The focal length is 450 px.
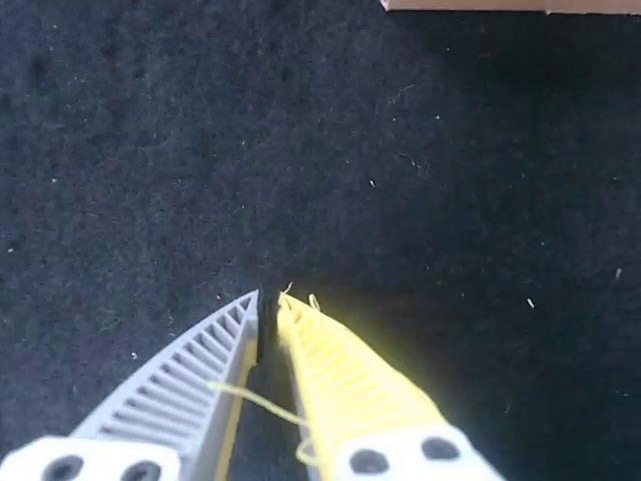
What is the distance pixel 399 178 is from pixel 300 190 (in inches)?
1.22

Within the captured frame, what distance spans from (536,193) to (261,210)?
0.09 m

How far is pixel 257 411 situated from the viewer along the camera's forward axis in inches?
5.68

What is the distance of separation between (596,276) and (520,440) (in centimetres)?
5.5

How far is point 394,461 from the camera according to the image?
7.4 cm

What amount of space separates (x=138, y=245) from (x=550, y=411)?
0.14 meters

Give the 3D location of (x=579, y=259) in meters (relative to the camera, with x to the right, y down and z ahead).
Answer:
(0.082, 0.007, 0.140)

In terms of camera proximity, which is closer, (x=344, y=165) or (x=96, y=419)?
(x=96, y=419)

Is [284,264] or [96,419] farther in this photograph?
[284,264]

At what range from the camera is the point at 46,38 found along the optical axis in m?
0.15

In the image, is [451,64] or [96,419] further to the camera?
[451,64]

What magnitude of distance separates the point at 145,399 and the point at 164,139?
0.09 meters

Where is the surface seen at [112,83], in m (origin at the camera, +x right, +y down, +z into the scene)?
(-0.064, -0.049, 0.148)

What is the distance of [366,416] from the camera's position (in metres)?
0.09

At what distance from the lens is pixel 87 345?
143 millimetres

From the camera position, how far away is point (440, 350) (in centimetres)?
13.9

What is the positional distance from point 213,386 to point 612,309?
0.394 feet

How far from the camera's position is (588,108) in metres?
0.14

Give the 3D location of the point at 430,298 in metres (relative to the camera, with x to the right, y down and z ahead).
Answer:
(0.037, 0.019, 0.141)

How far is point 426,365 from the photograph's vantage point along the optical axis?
0.14 metres

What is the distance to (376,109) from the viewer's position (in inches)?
5.69
